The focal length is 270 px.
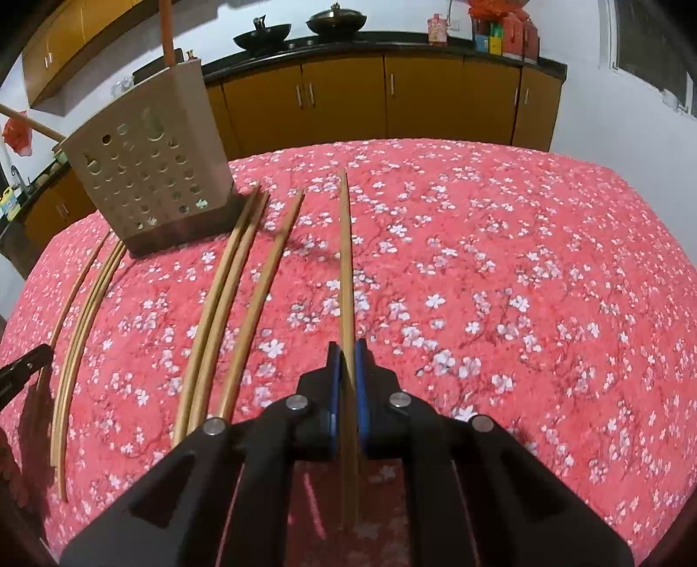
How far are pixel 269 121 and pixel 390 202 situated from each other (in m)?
1.19

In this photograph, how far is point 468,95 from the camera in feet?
3.37

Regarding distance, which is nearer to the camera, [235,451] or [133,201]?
[235,451]

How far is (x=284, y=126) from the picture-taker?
43.56 inches

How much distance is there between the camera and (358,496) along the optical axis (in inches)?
3.38

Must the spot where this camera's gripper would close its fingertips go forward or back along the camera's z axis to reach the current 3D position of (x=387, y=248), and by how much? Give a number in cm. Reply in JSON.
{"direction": "forward", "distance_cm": 4.7}

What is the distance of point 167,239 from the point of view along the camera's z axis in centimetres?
19.8

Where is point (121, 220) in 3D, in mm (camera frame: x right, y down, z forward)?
(-201, -57, 170)

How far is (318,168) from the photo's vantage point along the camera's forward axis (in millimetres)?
259

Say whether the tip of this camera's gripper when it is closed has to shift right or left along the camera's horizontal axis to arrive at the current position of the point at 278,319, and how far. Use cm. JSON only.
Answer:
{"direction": "left", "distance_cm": 4.0}

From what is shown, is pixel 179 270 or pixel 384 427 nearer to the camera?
pixel 384 427

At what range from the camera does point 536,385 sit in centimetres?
10.5

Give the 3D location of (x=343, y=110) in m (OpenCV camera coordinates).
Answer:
(-0.017, -0.827, 1.083)

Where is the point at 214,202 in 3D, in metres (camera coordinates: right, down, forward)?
(-0.104, -0.065, 0.185)

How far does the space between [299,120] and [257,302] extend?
48.95 inches

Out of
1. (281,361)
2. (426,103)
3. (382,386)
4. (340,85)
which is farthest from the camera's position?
(426,103)

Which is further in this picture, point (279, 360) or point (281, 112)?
point (281, 112)

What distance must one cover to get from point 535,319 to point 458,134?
4.780ft

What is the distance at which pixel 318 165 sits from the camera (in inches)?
10.32

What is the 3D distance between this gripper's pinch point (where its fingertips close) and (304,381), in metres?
0.04

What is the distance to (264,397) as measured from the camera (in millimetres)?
118

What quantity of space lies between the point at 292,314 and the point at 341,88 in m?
1.25

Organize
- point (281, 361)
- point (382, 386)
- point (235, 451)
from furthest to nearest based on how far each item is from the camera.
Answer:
point (281, 361) > point (382, 386) > point (235, 451)

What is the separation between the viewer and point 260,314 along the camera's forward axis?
0.15m

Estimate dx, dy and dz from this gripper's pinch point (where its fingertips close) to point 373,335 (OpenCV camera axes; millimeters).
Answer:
(12, -10, 6)

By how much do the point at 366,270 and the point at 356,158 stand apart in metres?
0.16

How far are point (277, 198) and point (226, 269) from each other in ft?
0.29
